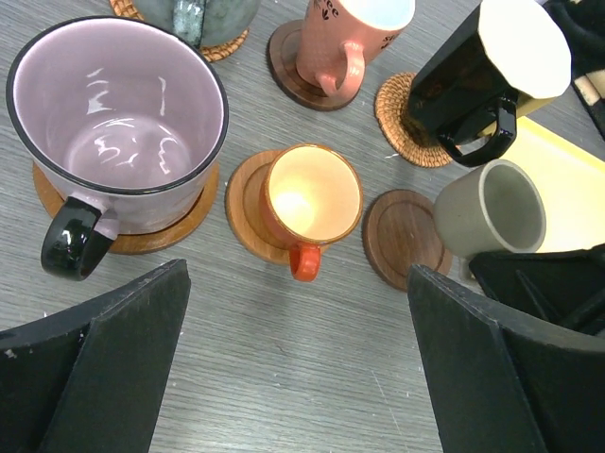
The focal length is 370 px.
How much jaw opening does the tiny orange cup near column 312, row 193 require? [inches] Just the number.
2.3
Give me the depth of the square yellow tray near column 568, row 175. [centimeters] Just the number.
42.7
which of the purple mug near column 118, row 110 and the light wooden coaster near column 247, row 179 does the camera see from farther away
light wooden coaster
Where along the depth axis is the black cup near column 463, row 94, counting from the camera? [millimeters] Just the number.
267
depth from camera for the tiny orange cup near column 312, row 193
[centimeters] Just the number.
22.6
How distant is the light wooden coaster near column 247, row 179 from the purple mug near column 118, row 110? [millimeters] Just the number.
93
